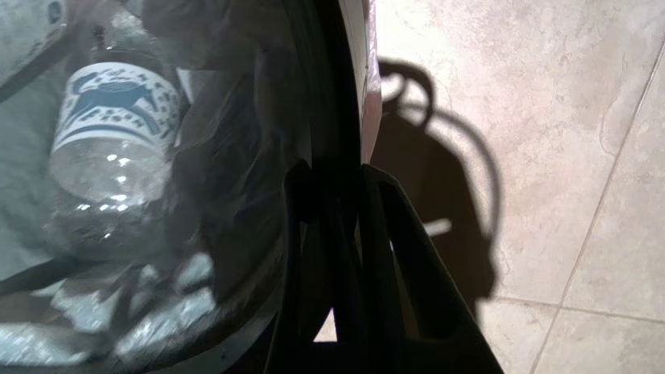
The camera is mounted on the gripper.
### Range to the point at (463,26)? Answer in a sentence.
From the viewpoint of this photo, the point at (463,26) is 42.0 centimetres away.

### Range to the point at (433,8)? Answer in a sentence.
From the viewpoint of this photo, the point at (433,8) is 41.3 centimetres away.

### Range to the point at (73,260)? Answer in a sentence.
From the viewpoint of this photo, the point at (73,260) is 19.8 centimetres away.

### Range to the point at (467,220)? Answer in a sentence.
From the viewpoint of this photo, the point at (467,220) is 48.5 centimetres away.

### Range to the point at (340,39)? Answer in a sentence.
From the viewpoint of this photo, the point at (340,39) is 11.0 centimetres away.

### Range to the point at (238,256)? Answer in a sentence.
From the viewpoint of this photo, the point at (238,256) is 17.3 centimetres away.

